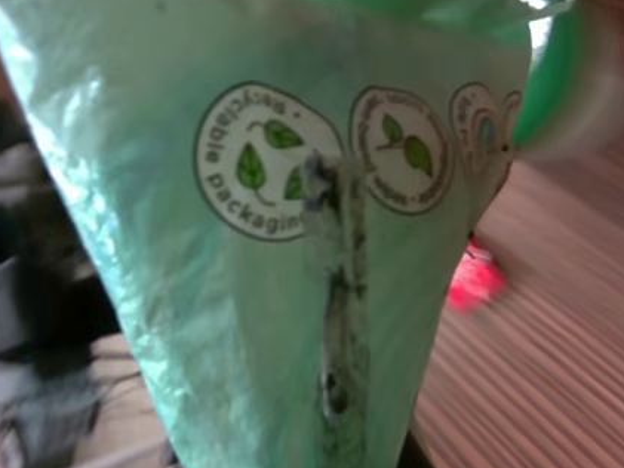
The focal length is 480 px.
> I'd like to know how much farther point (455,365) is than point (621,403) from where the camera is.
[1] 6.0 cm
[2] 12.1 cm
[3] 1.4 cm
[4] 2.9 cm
1
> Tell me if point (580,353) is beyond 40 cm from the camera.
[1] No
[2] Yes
1
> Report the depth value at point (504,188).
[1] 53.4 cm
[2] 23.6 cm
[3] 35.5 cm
2
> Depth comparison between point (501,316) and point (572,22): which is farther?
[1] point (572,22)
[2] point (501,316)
2
